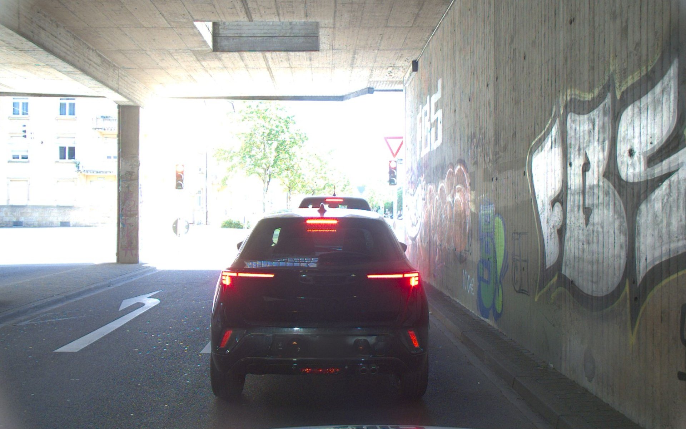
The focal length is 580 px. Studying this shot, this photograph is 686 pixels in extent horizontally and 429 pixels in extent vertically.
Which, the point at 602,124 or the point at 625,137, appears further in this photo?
the point at 602,124

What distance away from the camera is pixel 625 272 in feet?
14.1

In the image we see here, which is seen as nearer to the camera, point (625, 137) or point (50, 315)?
point (625, 137)

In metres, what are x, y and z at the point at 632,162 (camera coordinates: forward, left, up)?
(4.20, -2.07, 0.34)

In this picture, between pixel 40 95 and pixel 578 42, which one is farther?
pixel 40 95

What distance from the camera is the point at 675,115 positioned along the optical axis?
3.69 meters

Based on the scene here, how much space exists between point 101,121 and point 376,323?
4700cm

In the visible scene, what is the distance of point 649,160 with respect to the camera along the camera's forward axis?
13.1 feet

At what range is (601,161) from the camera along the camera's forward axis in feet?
15.4

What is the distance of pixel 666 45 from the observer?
149 inches

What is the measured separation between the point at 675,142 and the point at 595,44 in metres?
1.40

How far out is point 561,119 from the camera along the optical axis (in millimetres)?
5447

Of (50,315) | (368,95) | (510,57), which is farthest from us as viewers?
(368,95)

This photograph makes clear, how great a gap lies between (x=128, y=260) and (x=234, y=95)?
17.9ft

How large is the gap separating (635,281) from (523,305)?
93.7 inches

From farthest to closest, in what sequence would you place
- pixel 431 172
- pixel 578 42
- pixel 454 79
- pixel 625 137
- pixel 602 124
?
pixel 431 172
pixel 454 79
pixel 578 42
pixel 602 124
pixel 625 137

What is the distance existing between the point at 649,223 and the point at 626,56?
1204 mm

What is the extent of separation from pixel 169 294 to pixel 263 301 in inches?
273

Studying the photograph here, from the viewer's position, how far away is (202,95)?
17.1 metres

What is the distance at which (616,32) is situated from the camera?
4.43 meters

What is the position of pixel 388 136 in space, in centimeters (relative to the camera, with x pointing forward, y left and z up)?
(1977, -135, 243)

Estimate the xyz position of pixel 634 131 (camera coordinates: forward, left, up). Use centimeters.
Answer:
(417, -206, 55)

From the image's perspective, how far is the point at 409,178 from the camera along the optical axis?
1507 cm
